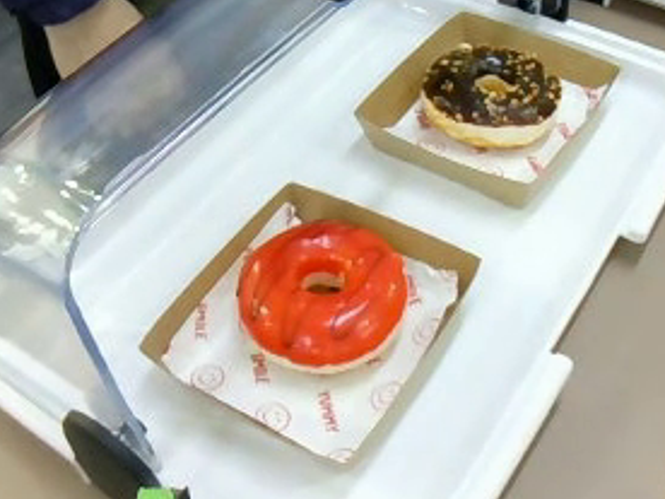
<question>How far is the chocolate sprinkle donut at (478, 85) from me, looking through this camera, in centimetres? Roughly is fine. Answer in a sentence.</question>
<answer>The chocolate sprinkle donut at (478, 85) sits 58 centimetres from the camera.</answer>
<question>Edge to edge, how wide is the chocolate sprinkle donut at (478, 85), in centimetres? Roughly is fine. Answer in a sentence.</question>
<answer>To grasp the chocolate sprinkle donut at (478, 85), the gripper must open about 9 centimetres.</answer>
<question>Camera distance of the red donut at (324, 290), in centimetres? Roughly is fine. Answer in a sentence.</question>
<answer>The estimated depth of the red donut at (324, 290) from the camera is 47 centimetres.</answer>
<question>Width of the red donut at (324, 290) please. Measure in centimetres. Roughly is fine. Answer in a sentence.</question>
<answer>The red donut at (324, 290) has a width of 9 centimetres.</answer>
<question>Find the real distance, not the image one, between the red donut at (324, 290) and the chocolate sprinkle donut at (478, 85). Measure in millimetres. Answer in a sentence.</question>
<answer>The distance separating the red donut at (324, 290) and the chocolate sprinkle donut at (478, 85) is roughly 196 millimetres.</answer>
